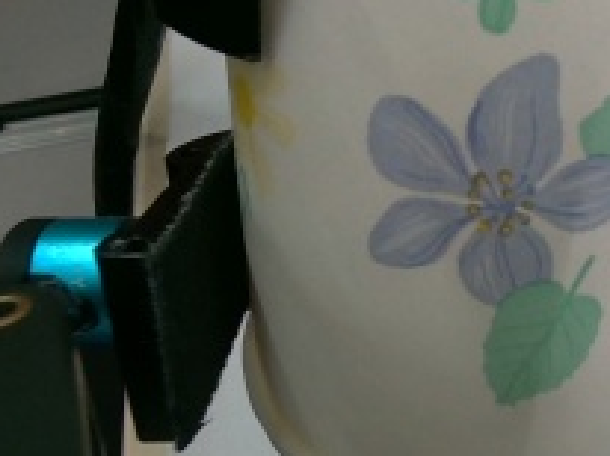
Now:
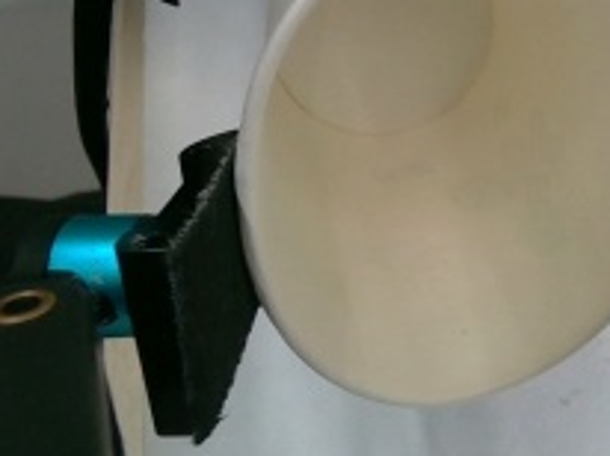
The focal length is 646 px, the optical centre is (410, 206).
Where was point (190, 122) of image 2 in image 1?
hidden
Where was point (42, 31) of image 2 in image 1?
[87, 161]
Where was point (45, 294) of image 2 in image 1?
on the gripper
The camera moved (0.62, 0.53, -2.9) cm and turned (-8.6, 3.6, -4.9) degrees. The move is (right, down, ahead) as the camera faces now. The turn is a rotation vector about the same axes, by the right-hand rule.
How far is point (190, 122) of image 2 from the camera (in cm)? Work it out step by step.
In image 1: hidden, so can't triangulate
Depth by eye ≈ 25.2 cm
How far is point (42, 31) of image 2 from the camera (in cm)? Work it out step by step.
In image 1: (87, 161)
Lens distortion: small
Corrected for the turn = (87, 161) rotated by (8.6, -3.6, 4.9) degrees = (35, 27)
Disparity in x = 35 − 42 = -7 px, too small to triangulate
Depth by eye ≈ 117.6 cm
